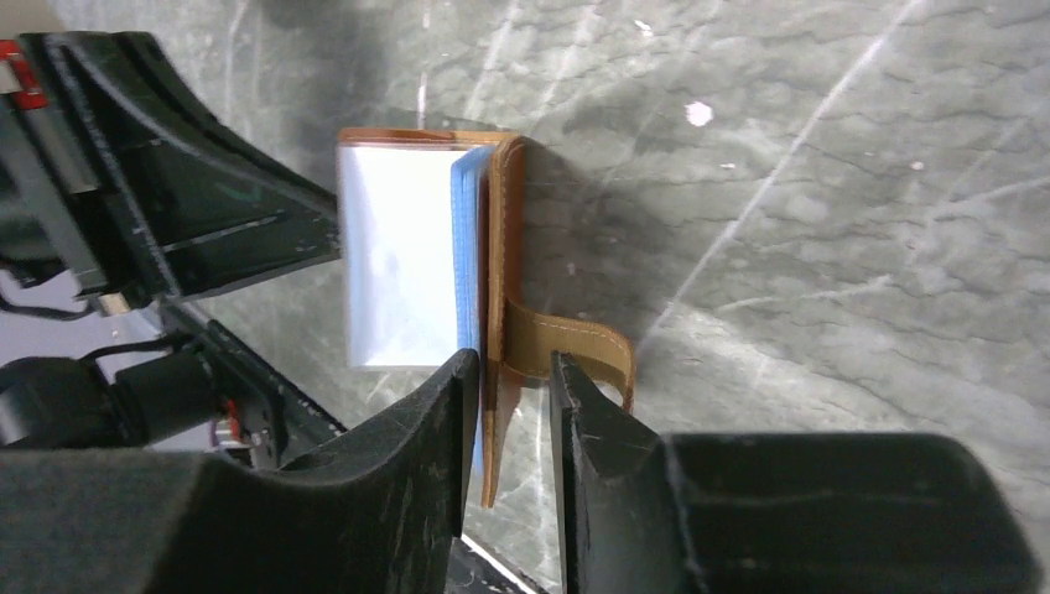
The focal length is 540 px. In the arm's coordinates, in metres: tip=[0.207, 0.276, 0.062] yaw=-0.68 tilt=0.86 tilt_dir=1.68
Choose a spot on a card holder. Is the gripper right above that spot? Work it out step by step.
Card holder: at (523, 333)
Where the gripper would land: (616, 311)
Gap right in the picture ≈ -0.010 m
Gap up in the picture ≈ 0.001 m
Picture right, in the arm's axes = (cos(yaw), sin(yaw)) = (cos(-0.68), sin(-0.68)) = (0.778, -0.629)
Picture up, in the arm's axes = (-sin(yaw), cos(yaw)) = (0.629, 0.778)
Move = gap right · picture right + gap up · picture up = -0.010 · (0.778, -0.629) + 0.001 · (0.629, 0.778) = (-0.007, 0.007) m
New position = tip + move = (0.207, 0.276) + (-0.007, 0.007) = (0.200, 0.283) m
Length of the move = √((-0.007)² + 0.007²) = 0.010 m
Lined up (within 0.02 m)? 0.010 < 0.02, so yes
